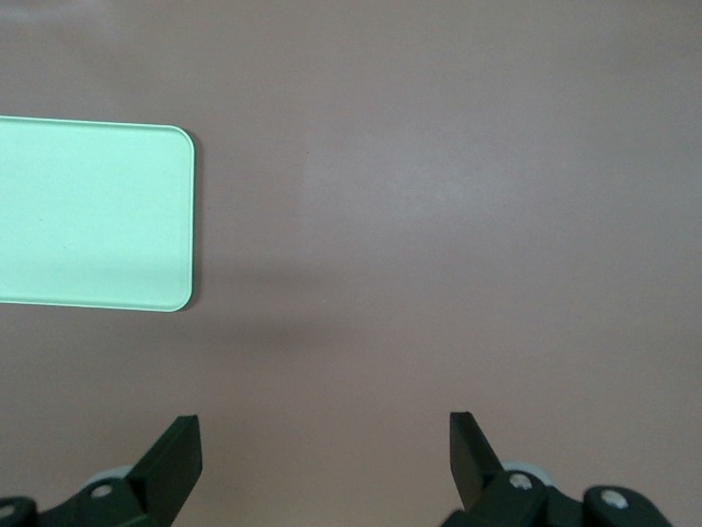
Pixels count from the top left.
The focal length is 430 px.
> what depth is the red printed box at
not in this picture
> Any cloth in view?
no
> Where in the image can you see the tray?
(99, 215)
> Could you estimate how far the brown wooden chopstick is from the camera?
no brown wooden chopstick visible
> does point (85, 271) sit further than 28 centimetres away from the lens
yes
